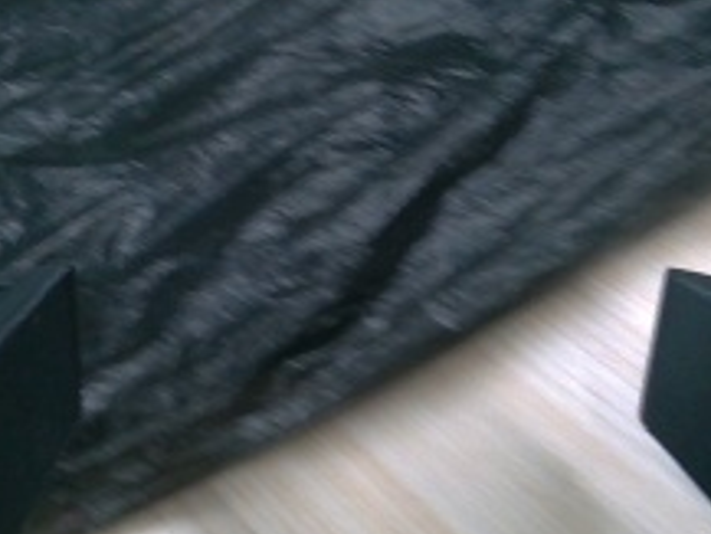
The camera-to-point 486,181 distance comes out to 150 millimeters.
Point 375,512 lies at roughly 127 millimeters from the camera.
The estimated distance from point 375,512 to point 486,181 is 69 millimeters.
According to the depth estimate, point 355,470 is 131 millimeters from the camera.
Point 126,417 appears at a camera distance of 123 millimeters.
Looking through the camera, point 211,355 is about 137 millimeters away.
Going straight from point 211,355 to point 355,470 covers 35 millimeters.
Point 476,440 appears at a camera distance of 133 millimeters.
